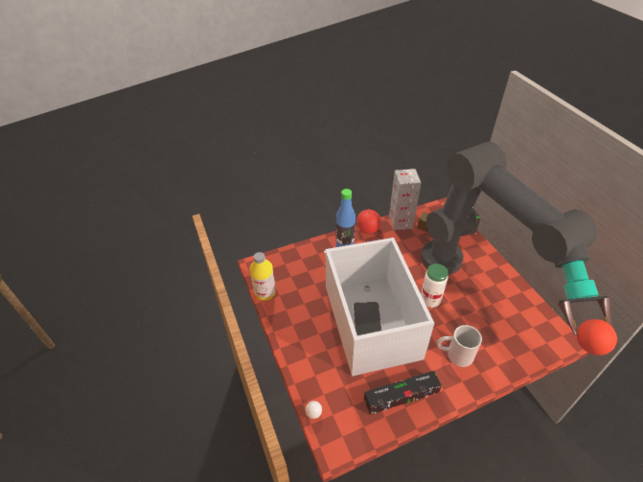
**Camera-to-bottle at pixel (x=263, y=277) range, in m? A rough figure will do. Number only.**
1.3

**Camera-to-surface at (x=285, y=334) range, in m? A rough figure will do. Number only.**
1.2

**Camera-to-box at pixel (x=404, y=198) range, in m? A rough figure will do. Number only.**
1.4

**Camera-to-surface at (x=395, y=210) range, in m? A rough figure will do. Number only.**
1.5

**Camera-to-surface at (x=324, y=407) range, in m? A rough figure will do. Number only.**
1.1

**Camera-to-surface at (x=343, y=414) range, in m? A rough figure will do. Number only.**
1.1

